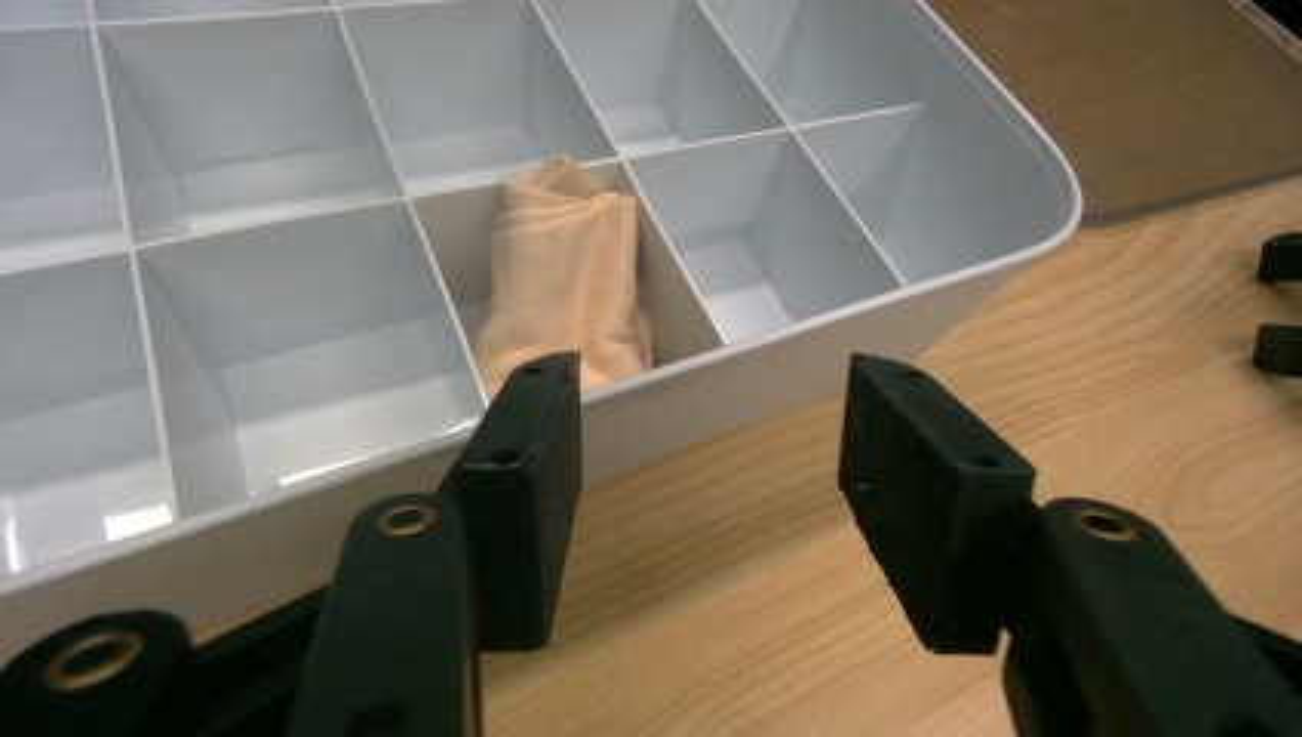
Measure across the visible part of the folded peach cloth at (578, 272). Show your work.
Actual size ≈ 4.2 cm
Edges: (491, 278), (638, 269)
Size in the image = √((638 − 491)² + (278 − 269)²) = 147 px
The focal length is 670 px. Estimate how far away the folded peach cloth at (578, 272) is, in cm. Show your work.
Depth = focal length × actual size / size in the image = 670 × 4.2 / 147 = 19.1 cm
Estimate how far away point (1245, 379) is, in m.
0.28
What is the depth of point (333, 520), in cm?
13.0
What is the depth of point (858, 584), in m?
0.20
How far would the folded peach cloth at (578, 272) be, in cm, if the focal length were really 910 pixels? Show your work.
Depth = focal length × actual size / size in the image = 910 × 4.2 / 147 = 26.0 cm
